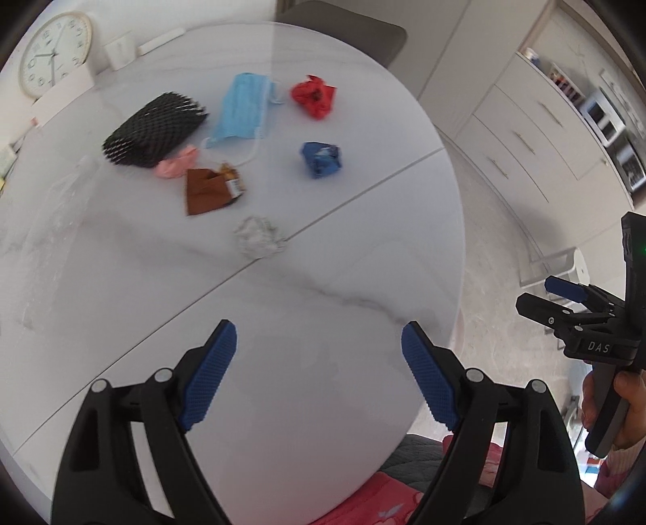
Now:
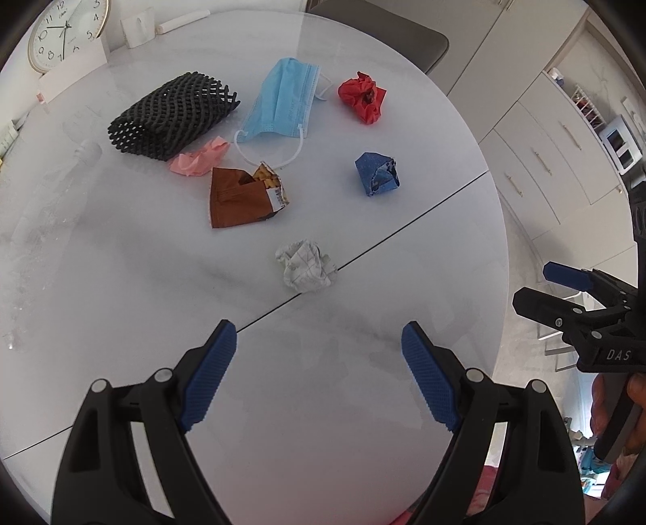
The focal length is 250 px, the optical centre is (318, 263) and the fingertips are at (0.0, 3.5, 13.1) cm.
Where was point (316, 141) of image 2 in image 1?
[273, 138]
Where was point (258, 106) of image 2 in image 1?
[222, 116]
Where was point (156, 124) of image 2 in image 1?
[141, 140]
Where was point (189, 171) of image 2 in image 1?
[169, 174]
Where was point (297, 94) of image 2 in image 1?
[253, 102]
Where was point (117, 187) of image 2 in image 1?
[113, 192]
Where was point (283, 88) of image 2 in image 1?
[240, 99]
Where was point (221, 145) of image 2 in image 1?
[192, 151]
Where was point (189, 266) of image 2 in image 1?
[171, 248]
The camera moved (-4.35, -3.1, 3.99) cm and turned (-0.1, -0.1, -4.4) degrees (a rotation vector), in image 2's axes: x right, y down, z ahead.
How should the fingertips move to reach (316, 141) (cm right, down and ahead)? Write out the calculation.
Same point in image 1: (273, 138)
Lens distortion: too large to triangulate
Depth by eye ≈ 24.0 cm
Right of the camera ≈ -0.2 cm
Down from the camera ≈ -12.8 cm
From the fingertips = (right, down, depth) - fingertips = (-0.2, -12.8, 24.0) - (0.0, 3.5, 13.1) = (-0.2, -16.3, 10.9) cm
If I closed now, would that point be between the fingertips? no
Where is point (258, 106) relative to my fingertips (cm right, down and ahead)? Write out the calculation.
Same point in image 1: (222, 116)
Lens distortion: too large to triangulate
Depth by eye ≈ 21.3 cm
Right of the camera ≈ -6.1 cm
Down from the camera ≈ -16.1 cm
From the fingertips = (right, down, depth) - fingertips = (-6.1, -16.1, 21.3) - (0.0, 3.5, 13.1) = (-6.1, -19.6, 8.2) cm
If I closed now, would that point be between the fingertips? no
